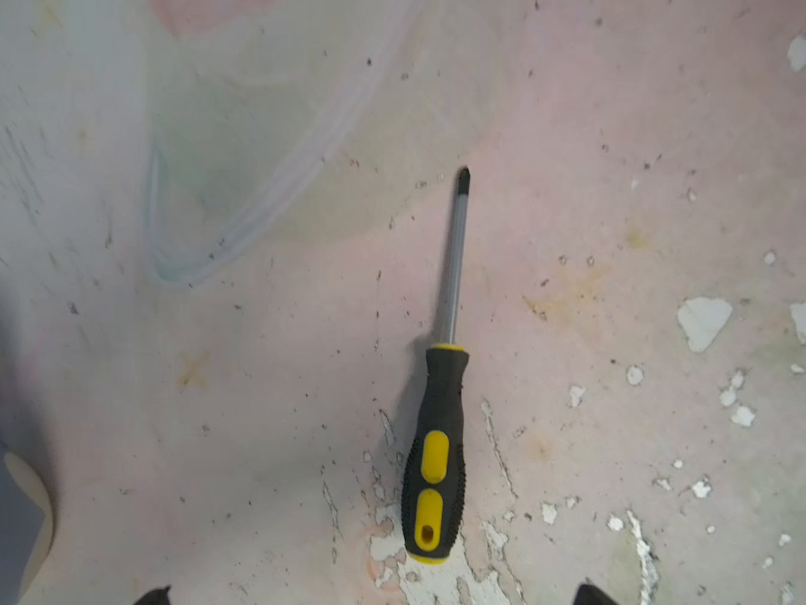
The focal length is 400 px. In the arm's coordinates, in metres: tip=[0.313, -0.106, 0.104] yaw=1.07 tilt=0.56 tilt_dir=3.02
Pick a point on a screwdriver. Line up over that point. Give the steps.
Screwdriver: at (433, 471)
Where the gripper would land: (408, 504)
Offset right in the picture: about 0.010 m
Offset up in the picture: about 0.012 m
Picture right, in the arm's axes = (cos(yaw), sin(yaw)) = (cos(1.07), sin(1.07)) = (0.480, 0.877)
Picture up, in the arm's axes = (-sin(yaw), cos(yaw)) = (-0.877, 0.480)
Move = offset right * picture right + offset up * picture up = 0.010 * (0.480, 0.877) + 0.012 * (-0.877, 0.480) = (-0.006, 0.015) m
Goal = tip + move = (0.313, -0.106) + (-0.006, 0.015) = (0.307, -0.091) m
Distance to move = sqrt((-0.006)^2 + 0.015^2) = 0.016 m
Lined up before moving (within 0.02 m)? 0.016 < 0.02, so yes
